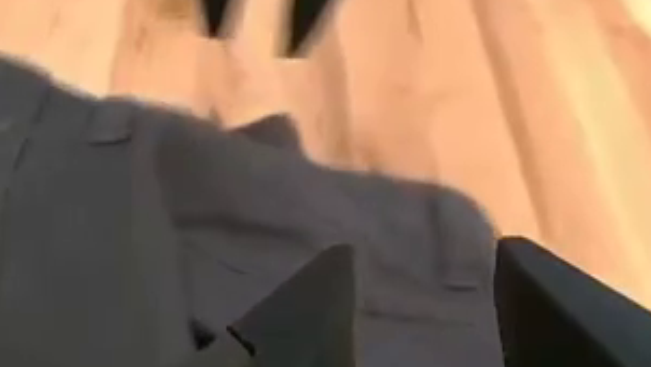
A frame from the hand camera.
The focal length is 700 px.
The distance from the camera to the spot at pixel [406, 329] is 31.7 centimetres.
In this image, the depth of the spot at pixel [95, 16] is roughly 44.2 centimetres.
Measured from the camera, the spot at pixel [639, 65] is 43.3 centimetres away.
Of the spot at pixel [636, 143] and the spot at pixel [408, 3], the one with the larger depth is the spot at pixel [408, 3].
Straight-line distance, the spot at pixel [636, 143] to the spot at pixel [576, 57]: 7.5 centimetres.
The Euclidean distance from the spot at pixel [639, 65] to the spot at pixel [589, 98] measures 5.1 centimetres.
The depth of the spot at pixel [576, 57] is 43.6 centimetres.
